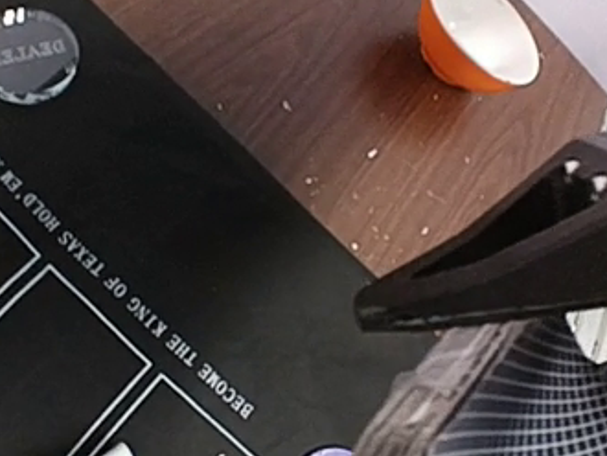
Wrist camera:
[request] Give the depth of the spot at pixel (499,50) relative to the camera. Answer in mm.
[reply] 504 millimeters
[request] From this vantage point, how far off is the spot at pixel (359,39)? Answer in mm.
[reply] 469 millimeters
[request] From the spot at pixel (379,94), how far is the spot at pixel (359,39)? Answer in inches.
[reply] 2.1 inches
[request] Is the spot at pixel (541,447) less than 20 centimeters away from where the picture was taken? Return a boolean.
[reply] True
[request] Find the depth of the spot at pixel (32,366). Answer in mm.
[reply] 263 millimeters
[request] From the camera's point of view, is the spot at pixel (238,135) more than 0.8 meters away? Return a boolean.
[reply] False
